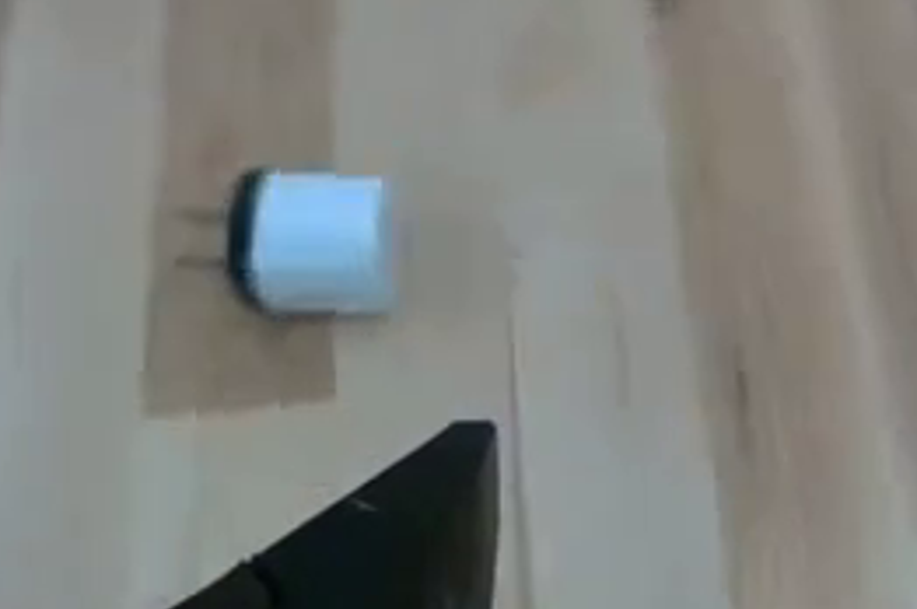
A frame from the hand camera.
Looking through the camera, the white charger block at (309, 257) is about 0.259 metres away.
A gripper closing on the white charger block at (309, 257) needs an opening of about 0.034 metres.
